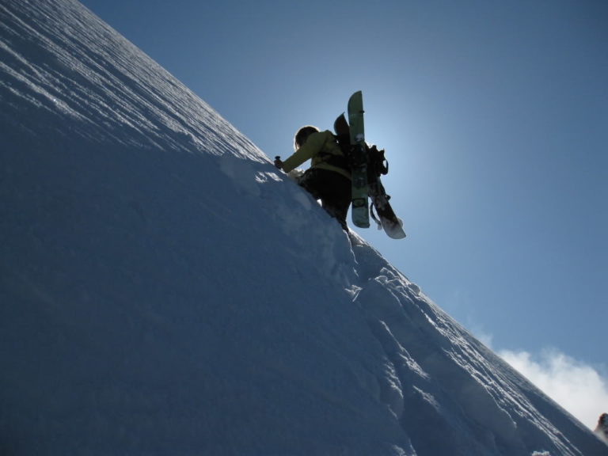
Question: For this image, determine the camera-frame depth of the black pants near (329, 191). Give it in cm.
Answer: 423.0 cm.

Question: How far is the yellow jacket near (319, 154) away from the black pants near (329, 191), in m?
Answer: 0.404 m.

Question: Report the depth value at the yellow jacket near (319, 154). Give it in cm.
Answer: 432.1 cm.

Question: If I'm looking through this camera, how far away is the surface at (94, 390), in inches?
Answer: 55.2 in.

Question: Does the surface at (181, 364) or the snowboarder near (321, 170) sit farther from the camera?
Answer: The snowboarder near (321, 170).

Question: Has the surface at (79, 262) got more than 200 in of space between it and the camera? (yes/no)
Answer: No.

